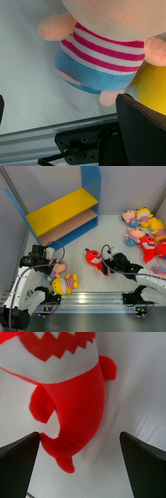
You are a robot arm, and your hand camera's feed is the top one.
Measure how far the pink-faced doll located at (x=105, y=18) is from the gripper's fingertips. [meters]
That's about 0.068m.
